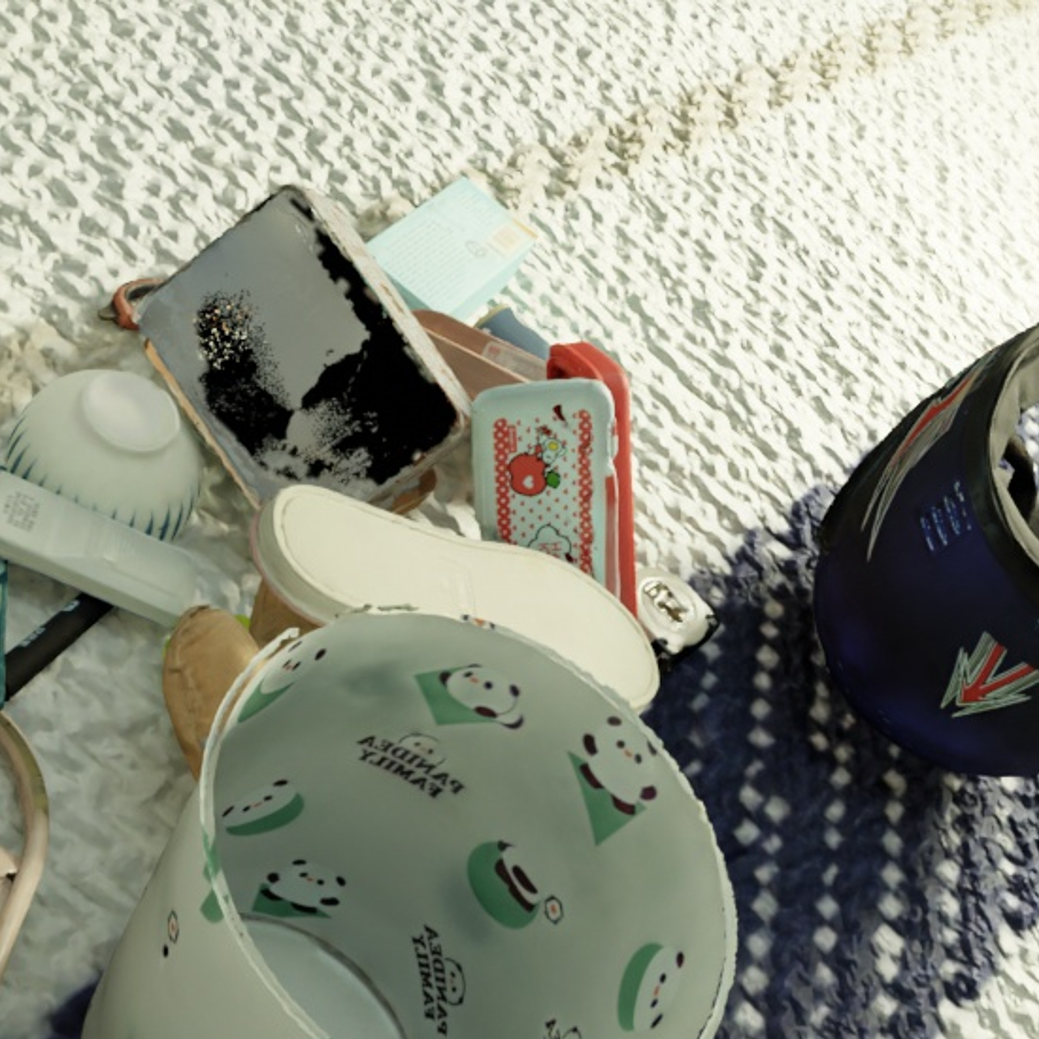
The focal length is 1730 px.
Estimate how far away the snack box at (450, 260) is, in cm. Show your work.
Endpoints: (498, 202), (408, 307)
Real span ≈ 9.7 cm
Span in pixels = √((498 - 408)² + (307 - 202)²) = 138 px
Distance from the camera = focal length × real span / span in pixels = 1730 × 9.7 / 138 = 121.6 cm
